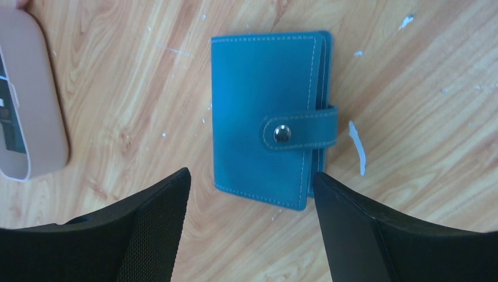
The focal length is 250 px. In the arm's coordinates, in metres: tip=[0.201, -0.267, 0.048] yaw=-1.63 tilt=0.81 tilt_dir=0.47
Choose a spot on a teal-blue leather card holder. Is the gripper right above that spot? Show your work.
Teal-blue leather card holder: pixel (275, 121)
Spot straight below the gripper: (263, 168)
Gap right in the picture ≈ 0.015 m
Gap up in the picture ≈ 0.033 m
Picture right, in the arm's axes = (cos(yaw), sin(yaw)) = (cos(-1.63), sin(-1.63)) = (-0.059, -0.998)
Picture up, in the arm's axes = (-sin(yaw), cos(yaw)) = (0.998, -0.059)
Move = gap right * picture right + gap up * picture up = 0.015 * (-0.059, -0.998) + 0.033 * (0.998, -0.059) = (0.032, -0.017) m
Goal = tip + move = (0.201, -0.267) + (0.032, -0.017) = (0.233, -0.284) m
Distance to move = sqrt(0.032^2 + (-0.017)^2) = 0.036 m
Lined up (within 0.02 m)? 0.036 >= 0.02, so no
